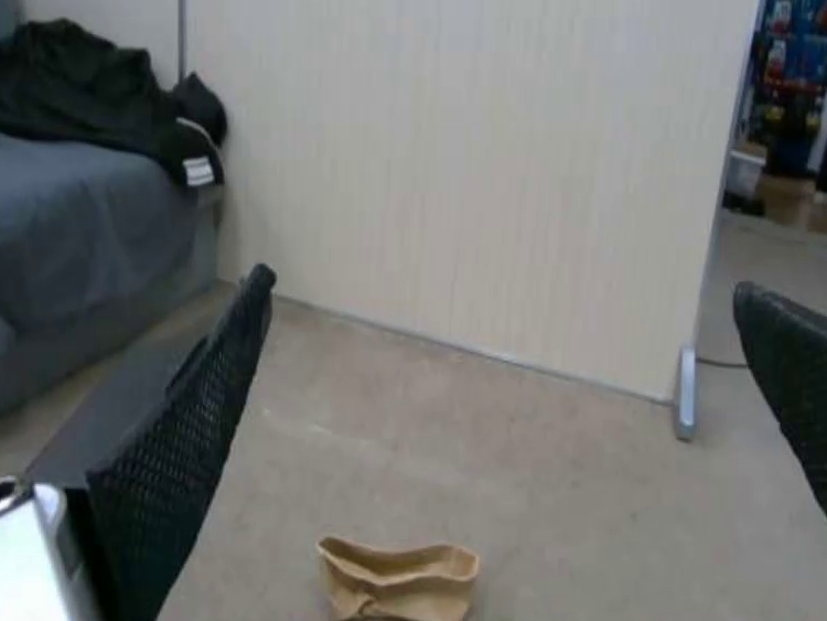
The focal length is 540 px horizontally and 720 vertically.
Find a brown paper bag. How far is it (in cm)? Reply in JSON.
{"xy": [421, 585], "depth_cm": 67.1}
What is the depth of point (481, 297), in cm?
131.9
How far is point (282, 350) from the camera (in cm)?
120.9
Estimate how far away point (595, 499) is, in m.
0.937
